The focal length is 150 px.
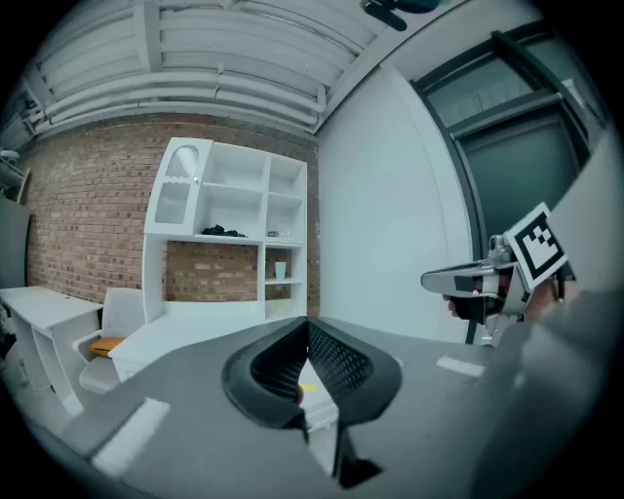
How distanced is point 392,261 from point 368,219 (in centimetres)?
34.1

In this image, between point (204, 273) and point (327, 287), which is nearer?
point (204, 273)

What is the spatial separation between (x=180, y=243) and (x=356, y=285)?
1349 millimetres

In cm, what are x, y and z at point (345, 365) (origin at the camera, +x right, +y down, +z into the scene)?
(1.9, 6.5, 6.6)

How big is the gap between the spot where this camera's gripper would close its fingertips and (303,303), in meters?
0.94

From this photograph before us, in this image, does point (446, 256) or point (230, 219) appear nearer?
point (446, 256)

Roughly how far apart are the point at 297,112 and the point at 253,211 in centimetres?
108.2

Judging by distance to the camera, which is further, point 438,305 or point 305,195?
point 305,195

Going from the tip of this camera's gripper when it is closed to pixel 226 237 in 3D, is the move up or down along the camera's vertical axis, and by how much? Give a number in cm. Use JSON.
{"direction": "up", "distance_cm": 11.2}

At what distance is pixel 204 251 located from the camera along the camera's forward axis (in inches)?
37.99

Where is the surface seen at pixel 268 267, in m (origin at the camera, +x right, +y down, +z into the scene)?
(-0.350, 0.170, 1.196)

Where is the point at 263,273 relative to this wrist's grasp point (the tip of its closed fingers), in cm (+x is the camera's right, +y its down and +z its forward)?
(-29.5, 10.8, 76.3)

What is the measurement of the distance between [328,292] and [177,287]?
1240 mm

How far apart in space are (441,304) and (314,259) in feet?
3.53

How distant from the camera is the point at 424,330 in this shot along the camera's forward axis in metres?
0.60

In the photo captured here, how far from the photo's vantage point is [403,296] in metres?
0.73

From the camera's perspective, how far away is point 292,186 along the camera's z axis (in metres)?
1.27

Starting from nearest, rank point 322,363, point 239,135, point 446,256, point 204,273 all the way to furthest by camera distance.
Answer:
point 322,363
point 446,256
point 204,273
point 239,135

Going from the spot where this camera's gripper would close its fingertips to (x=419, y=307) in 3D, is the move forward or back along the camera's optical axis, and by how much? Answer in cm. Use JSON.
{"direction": "forward", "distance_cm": 53.3}

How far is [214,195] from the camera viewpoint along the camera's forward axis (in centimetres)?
89.1

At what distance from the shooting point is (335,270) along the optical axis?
1250 mm

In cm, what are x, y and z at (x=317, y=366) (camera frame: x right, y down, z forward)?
(0.5, 9.0, 9.2)

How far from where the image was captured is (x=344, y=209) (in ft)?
3.90

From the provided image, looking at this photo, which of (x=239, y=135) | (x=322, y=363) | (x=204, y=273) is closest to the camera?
(x=322, y=363)

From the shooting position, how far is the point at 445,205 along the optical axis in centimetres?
54.3

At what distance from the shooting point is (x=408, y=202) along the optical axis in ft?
2.40

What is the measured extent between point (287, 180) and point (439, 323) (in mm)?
1496
